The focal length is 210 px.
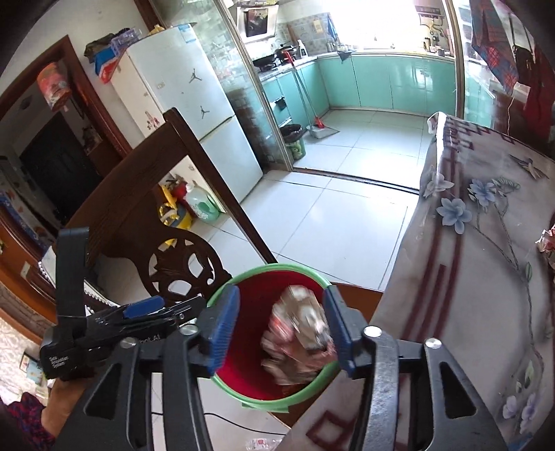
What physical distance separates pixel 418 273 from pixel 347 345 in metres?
0.182

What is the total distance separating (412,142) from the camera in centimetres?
149.0

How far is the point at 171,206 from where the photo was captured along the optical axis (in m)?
1.600

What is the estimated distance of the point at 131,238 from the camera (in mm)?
315

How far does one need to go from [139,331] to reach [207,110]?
1439mm

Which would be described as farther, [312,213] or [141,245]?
[312,213]

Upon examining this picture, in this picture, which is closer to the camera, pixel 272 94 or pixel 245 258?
pixel 245 258

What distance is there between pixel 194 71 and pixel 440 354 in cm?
155.6

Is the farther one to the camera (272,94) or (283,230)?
(272,94)

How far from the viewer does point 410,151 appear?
1419 mm

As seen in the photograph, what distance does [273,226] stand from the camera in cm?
140.1

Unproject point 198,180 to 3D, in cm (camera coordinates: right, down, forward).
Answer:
(-58.7, -39.4, 147.2)

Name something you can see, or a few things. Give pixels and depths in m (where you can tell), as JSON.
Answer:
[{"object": "fridge", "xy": [194, 113], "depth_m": 1.130}, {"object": "crumpled paper wad", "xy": [298, 329]}, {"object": "flowered cloth", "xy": [486, 260]}]

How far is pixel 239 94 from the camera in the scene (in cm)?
137.5

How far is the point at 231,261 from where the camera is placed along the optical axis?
1.331 m

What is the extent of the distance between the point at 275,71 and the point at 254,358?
81.70 inches

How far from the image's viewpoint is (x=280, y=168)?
5.890ft

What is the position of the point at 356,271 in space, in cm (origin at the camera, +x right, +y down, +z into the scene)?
(39.0, 18.3, 100.8)
